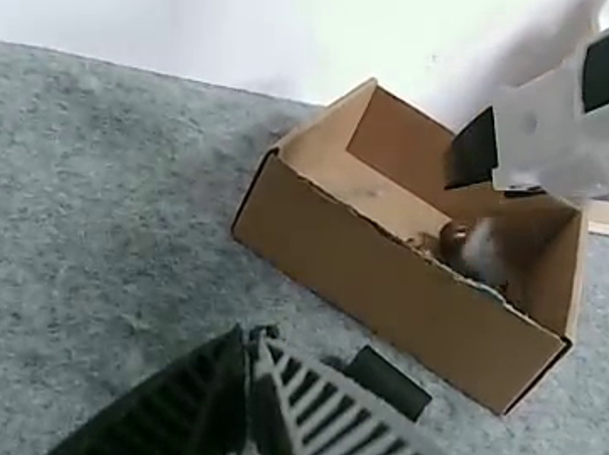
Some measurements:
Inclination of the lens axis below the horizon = 30 degrees
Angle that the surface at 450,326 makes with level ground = 87 degrees
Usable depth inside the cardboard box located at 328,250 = 46 mm
